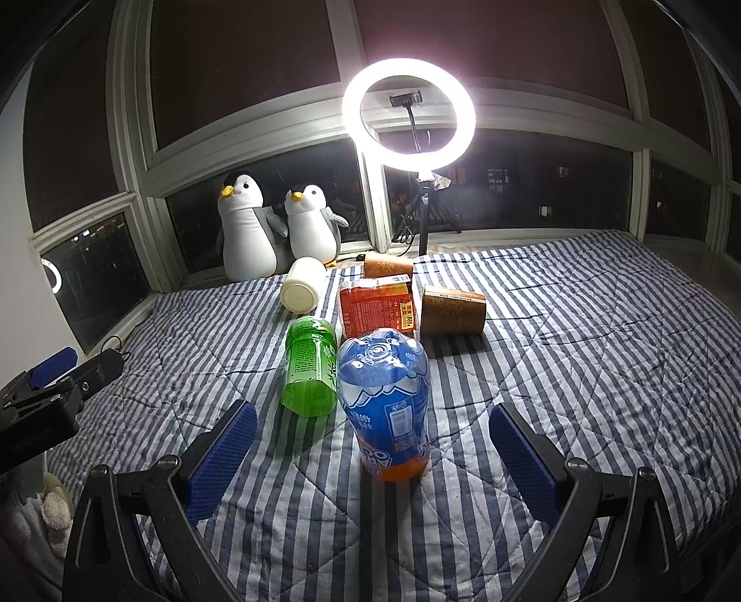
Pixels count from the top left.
Vertical direction in the photo, the red-labelled bottle at [375, 310] to the blue plastic bottle-shaped cup at [384, 407]: down.
Pushing the cream-white plastic jar to the green translucent plastic bottle at [309, 366] moves it, in depth from the camera, closer
the blue plastic bottle-shaped cup at [384, 407] is the destination; in depth from the camera, the cream-white plastic jar goes closer
Moving the brown patterned paper cup at [452, 310] over to the cream-white plastic jar requires a horizontal shift in the frame to the left.
